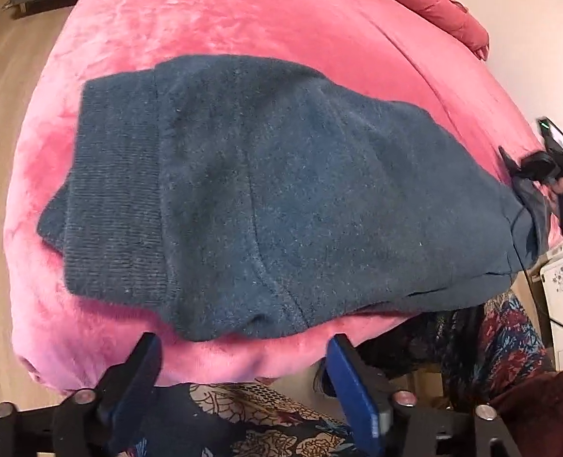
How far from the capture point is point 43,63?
2.479 feet

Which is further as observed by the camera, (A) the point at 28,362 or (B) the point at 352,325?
(B) the point at 352,325

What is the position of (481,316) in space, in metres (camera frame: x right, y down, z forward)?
(0.278, 0.110, 0.326)

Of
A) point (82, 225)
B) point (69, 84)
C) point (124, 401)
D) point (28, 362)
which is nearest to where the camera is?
point (124, 401)

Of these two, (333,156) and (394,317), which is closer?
(333,156)

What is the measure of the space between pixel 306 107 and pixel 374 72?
0.269 m

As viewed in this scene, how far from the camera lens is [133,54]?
24.7cm

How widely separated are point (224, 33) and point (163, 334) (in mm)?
340

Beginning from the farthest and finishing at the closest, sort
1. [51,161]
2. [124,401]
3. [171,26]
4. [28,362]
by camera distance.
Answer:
1. [171,26]
2. [51,161]
3. [28,362]
4. [124,401]

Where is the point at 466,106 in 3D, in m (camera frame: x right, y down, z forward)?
(0.416, -0.276, 0.525)

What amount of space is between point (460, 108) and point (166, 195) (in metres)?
0.605

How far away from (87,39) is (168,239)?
1.034ft

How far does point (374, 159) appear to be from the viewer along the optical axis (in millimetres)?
211

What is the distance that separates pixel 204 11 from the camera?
1.055ft

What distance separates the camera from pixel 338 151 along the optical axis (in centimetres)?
19.6

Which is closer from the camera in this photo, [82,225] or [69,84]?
[82,225]

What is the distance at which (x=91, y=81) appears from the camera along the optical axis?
138mm

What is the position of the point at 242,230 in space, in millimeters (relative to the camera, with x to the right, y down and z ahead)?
(-20, 1, 155)

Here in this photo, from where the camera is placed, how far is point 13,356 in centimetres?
40.3

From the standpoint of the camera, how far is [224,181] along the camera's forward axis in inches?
6.23

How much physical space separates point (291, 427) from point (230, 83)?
0.768 feet

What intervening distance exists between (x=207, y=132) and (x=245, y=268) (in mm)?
80

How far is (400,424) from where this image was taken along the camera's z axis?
6.5cm
